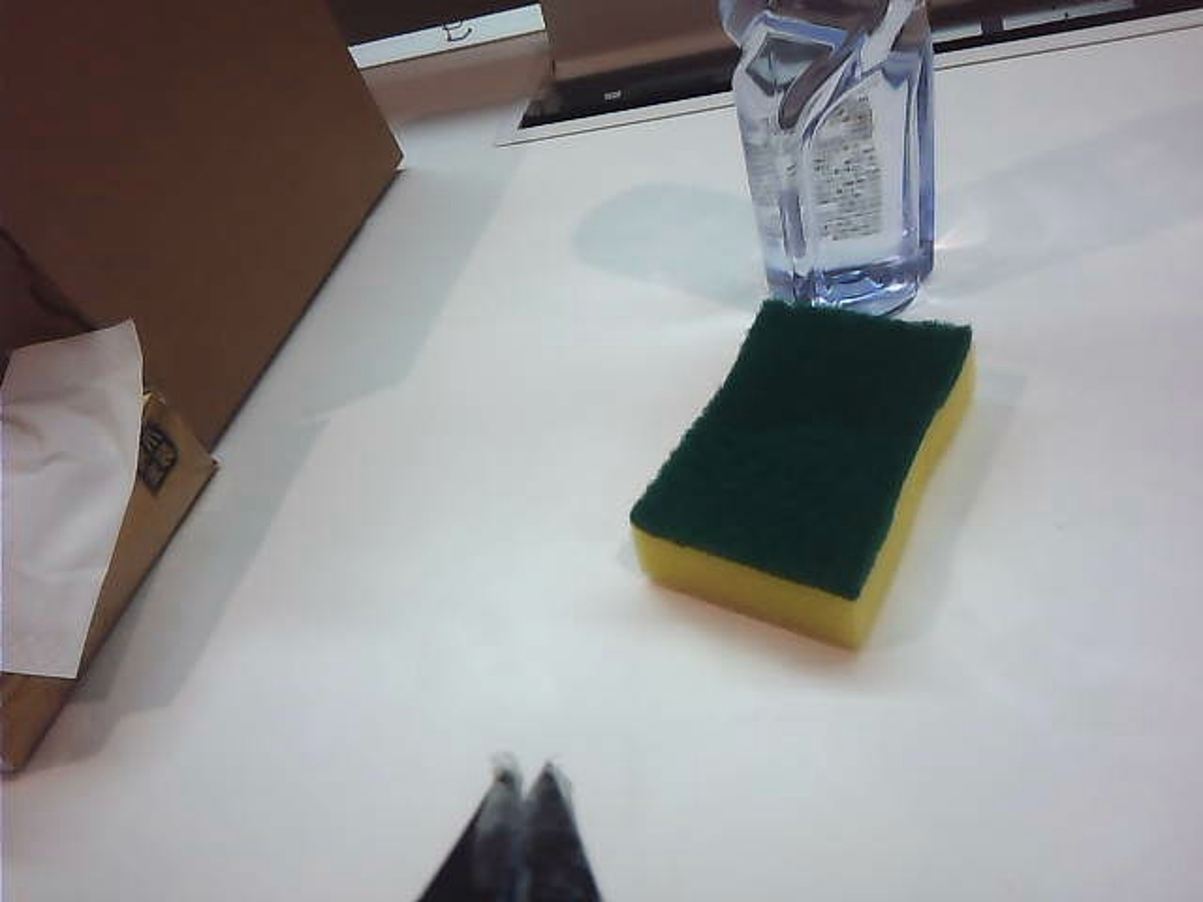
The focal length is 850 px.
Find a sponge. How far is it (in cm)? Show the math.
Position in the image: (809, 461)
Opposite edges: (703, 407), (922, 502)
Apparent size = √((922 - 703)² + (502 - 407)²) = 239 px
Actual size ≈ 7.0 cm
Distance from the camera = focal length · actual size / apparent size = 850 · 7.0 / 239 = 24.9 cm
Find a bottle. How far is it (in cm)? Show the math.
Position in the image: (837, 153)
Opposite edges: (745, 157), (933, 157)
Apparent size = 933 - 745 = 188 px
Actual size ≈ 6.1 cm
Distance from the camera = focal length · actual size / apparent size = 850 · 6.1 / 188 = 27.6 cm
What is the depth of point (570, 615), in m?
0.266
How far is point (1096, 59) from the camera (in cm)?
39.4
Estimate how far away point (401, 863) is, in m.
0.227
